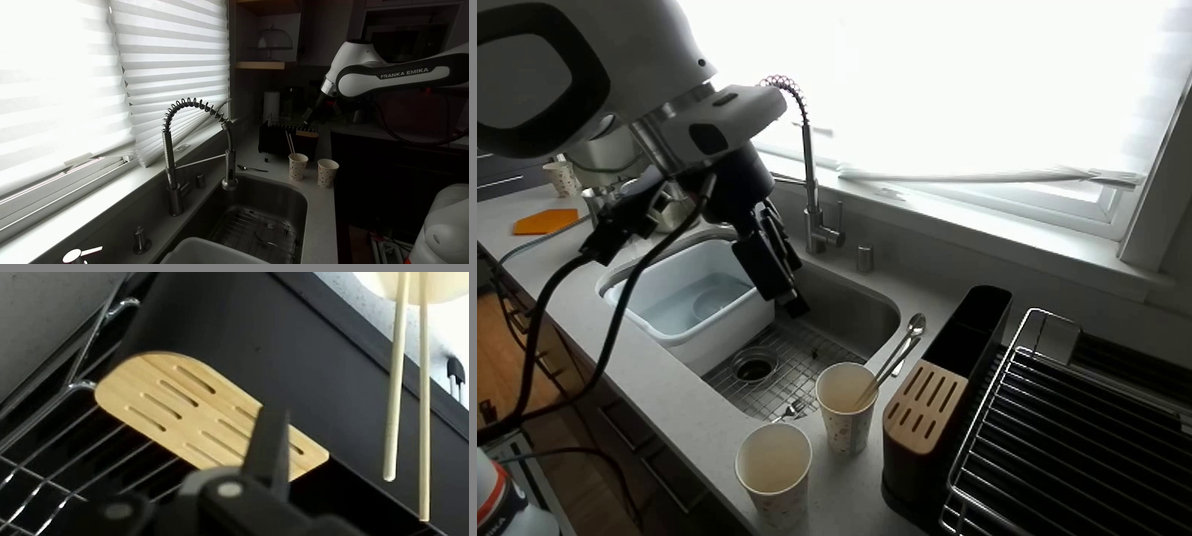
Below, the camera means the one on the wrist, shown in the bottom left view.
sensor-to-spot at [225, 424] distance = 31.2 cm
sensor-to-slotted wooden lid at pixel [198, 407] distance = 30.6 cm
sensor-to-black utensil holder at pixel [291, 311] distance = 36.3 cm
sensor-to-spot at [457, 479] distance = 40.3 cm
